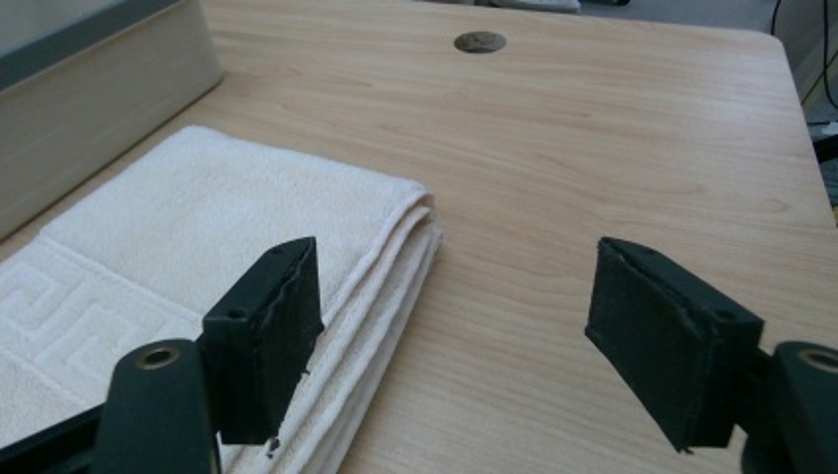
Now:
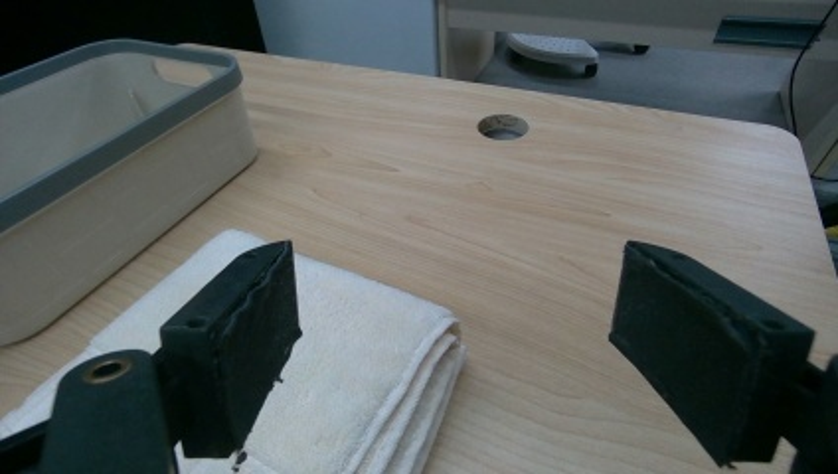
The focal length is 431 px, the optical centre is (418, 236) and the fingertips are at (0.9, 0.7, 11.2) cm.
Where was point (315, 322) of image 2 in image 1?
[281, 202]
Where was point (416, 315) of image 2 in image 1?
[386, 187]
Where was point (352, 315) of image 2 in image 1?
[320, 192]
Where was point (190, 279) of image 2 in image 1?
[151, 170]
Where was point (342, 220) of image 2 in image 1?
[314, 131]
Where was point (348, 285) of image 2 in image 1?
[316, 166]
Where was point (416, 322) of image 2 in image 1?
[386, 194]
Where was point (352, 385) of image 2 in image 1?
[321, 253]
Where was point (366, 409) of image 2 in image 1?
[335, 274]
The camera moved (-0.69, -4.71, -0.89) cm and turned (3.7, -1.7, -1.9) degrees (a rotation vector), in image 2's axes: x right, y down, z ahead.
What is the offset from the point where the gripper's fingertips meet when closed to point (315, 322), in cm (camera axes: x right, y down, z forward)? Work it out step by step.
Match in image 1: (281, 202)
Lens distortion: small
With the camera's turn undone = (281, 202) rotated by (-3.7, 1.7, 1.9) degrees = (296, 226)
Shift in y = 226 − 322 = -96 px
Pixels from centre = 226 − 236 = -10 px
Depth = (focal length × move down − pixels from centre × move ahead) ÷ shift = (431 × (-4.71) − (-10) × (-0.89)) ÷ (-96) = (-2030.01 − 8.9) ÷ (-96) = -2038.91 ÷ (-96) = 21.2 cm
Right of the camera = (x − centre x) × depth ÷ focal length = (315 − 418) × 21.2 ÷ 431 = -5.1 cm
Down from the camera = (y − centre y) × depth ÷ focal length = (322 − 236) × 21.2 ÷ 431 = 4.2 cm
Offset = (right, down, depth) − fingertips = (-5.1, 4.2, 21.2) − (0.9, 0.7, 11.2) = (-6.0, 3.5, 10.0) cm
Between the fingers? no
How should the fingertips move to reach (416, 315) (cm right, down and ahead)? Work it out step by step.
Match in image 1: (386, 187)
Lens distortion: small
With the camera's turn undone = (386, 187) rotated by (-3.7, 1.7, 1.9) degrees = (400, 214)
Shift in y = 214 − 315 = -101 px
Pixels from centre = 214 − 236 = -22 px
Depth = (focal length × move down − pixels from centre × move ahead) ÷ shift = (431 × (-4.71) − (-22) × (-0.89)) ÷ (-101) = (-2030.01 − 19.58) ÷ (-101) = -2049.59 ÷ (-101) = 20.3 cm
Right of the camera = (x − centre x) × depth ÷ focal length = (416 − 418) × 20.3 ÷ 431 = -0.1 cm
Down from the camera = (y − centre y) × depth ÷ focal length = (315 − 236) × 20.3 ÷ 431 = 3.7 cm
Offset = (right, down, depth) − fingertips = (-0.1, 3.7, 20.3) − (0.9, 0.7, 11.2) = (-1.0, 3.0, 9.1) cm
Between the fingers? no
